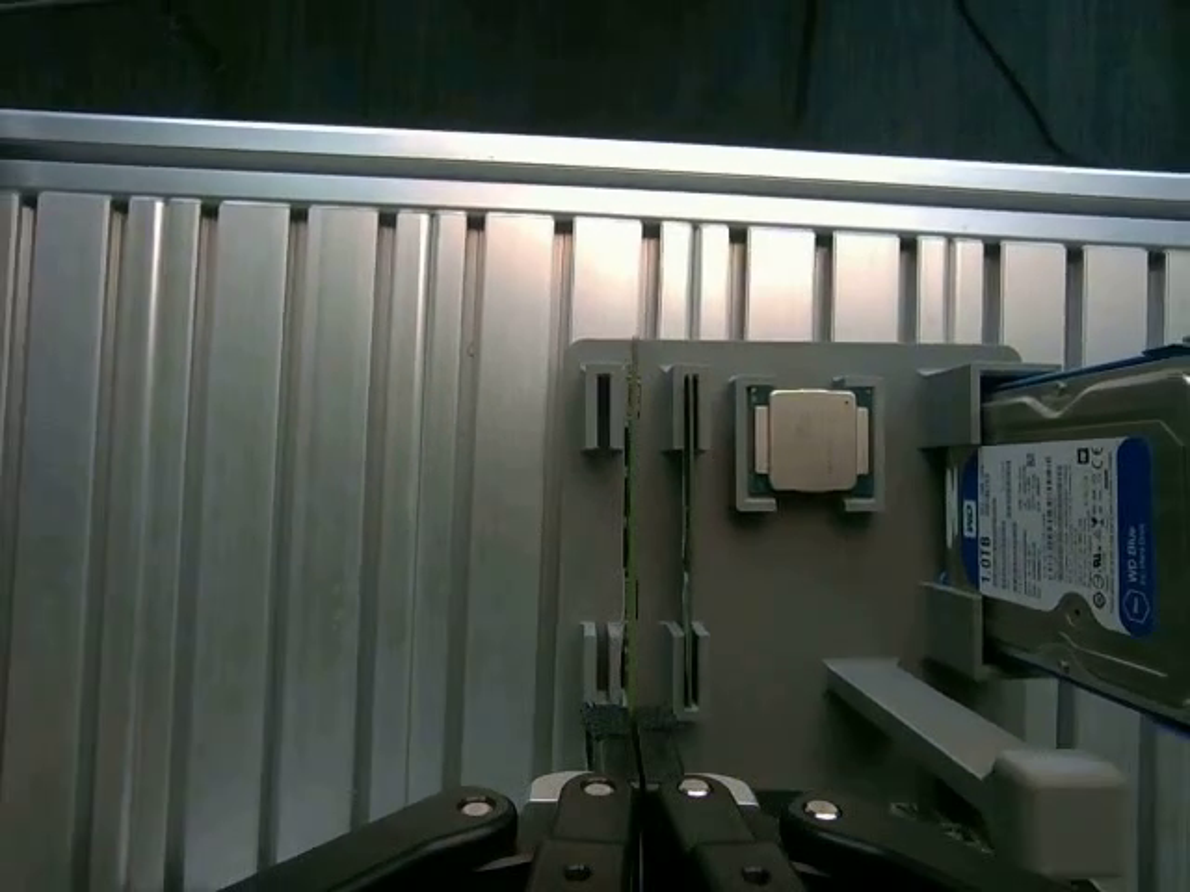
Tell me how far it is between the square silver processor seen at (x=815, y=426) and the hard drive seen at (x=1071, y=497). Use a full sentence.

The square silver processor seen at (x=815, y=426) and the hard drive seen at (x=1071, y=497) are 9.9 centimetres apart.

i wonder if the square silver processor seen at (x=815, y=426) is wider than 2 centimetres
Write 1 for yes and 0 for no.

1

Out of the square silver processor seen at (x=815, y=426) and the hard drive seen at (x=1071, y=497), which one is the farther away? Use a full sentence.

Measured from the camera, the farther of the square silver processor seen at (x=815, y=426) and the hard drive seen at (x=1071, y=497) is the square silver processor.

